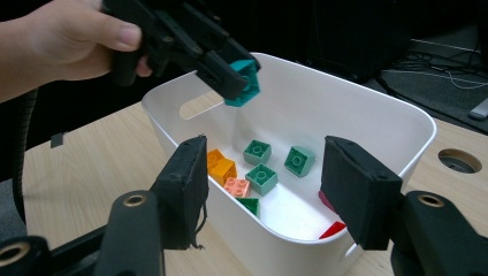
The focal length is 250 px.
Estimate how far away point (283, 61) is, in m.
0.322
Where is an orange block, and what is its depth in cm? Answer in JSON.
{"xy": [236, 186], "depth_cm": 32.8}
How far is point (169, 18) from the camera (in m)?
0.192
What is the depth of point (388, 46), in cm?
167.0
